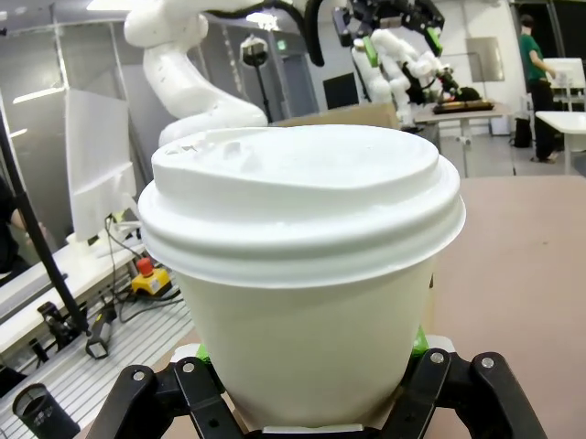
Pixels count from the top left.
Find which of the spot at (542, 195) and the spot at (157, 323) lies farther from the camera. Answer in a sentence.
The spot at (157, 323) is further.

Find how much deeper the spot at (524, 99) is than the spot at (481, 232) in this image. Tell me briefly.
by 360.5 cm

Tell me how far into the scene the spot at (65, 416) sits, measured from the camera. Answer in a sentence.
I'd say 39.3 cm.

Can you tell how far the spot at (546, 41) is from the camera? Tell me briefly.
Somewhere near 379.7 cm.

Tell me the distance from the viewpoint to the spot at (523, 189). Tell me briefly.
Around 54.6 cm.

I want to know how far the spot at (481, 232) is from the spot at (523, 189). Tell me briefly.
~21.4 cm

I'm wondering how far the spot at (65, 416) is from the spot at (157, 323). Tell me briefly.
Around 32.2 cm, point to point.

